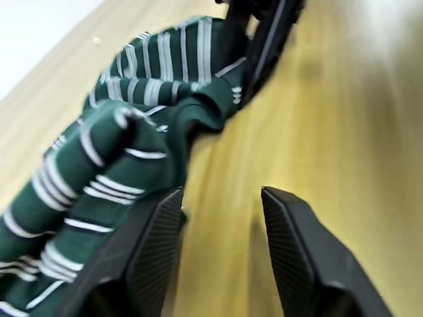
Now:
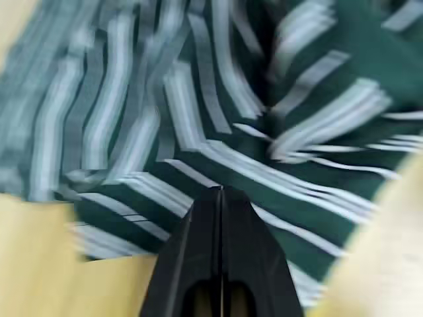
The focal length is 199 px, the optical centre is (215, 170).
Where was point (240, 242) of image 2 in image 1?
on the gripper
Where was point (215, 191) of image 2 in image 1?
on the gripper
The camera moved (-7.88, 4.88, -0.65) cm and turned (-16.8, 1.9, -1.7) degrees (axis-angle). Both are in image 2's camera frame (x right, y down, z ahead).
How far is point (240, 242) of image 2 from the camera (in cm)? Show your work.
In image 1: it moves with the camera, so can't triangulate
Estimated depth ≈ 6.0 cm
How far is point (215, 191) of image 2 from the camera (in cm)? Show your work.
In image 1: it moves with the camera, so can't triangulate
Estimated depth ≈ 8.2 cm
